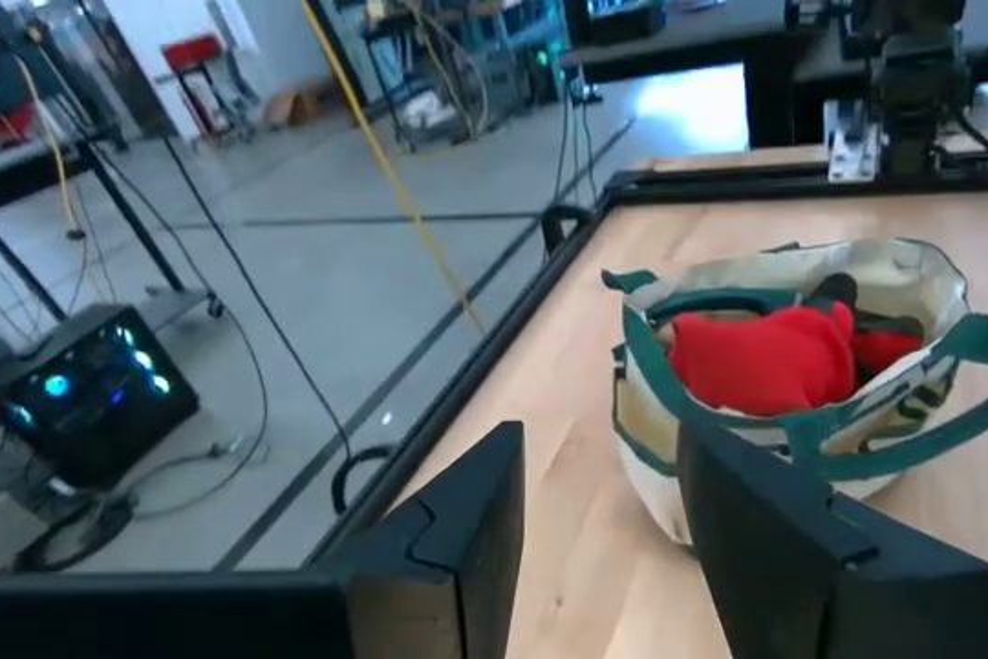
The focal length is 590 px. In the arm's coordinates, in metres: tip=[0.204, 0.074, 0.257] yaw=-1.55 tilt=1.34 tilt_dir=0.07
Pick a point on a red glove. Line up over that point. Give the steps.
Red glove: pixel (767, 352)
Where the gripper would land: below the image
Offset right in the image ~ 0.079 m
Offset up in the image ~ 0.155 m
Image right, in the arm's axes = (cos(yaw), sin(yaw)) = (cos(-1.55), sin(-1.55)) = (0.021, -1.000)
Image up, in the arm's axes = (-sin(yaw), cos(yaw)) = (1.000, 0.021)
Move = offset right * image right + offset up * image up = 0.079 * (0.021, -1.000) + 0.155 * (1.000, 0.021) = (0.157, -0.076) m
New position = tip + move = (0.204, 0.074) + (0.157, -0.076) = (0.361, -0.002) m
Distance to move = sqrt(0.157**2 + (-0.076)**2) = 0.174 m
Lined up before the move (within 0.02 m)? 0.174 >= 0.02, so no
